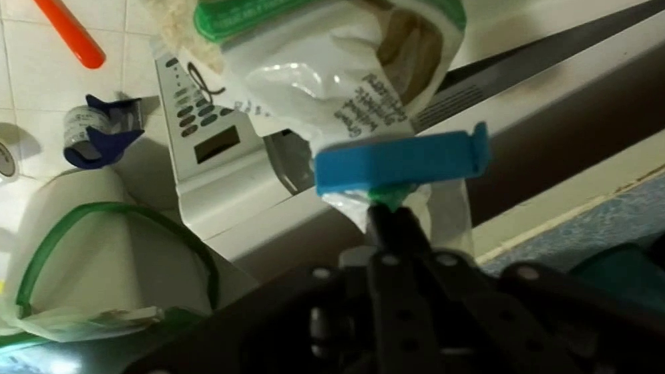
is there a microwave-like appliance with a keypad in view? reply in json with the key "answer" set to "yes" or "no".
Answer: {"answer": "yes"}
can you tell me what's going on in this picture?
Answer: a dark gripper is by a white bag closed with a blue clip, above a tiled counter with a white appliance, a tape dispenser and another pale bag with green trim.
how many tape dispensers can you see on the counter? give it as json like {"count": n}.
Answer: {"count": 1}
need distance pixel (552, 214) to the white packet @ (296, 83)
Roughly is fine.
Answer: They're about 223 mm apart.
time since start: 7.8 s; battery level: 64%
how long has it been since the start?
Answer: it's been 7.8 s since the start.
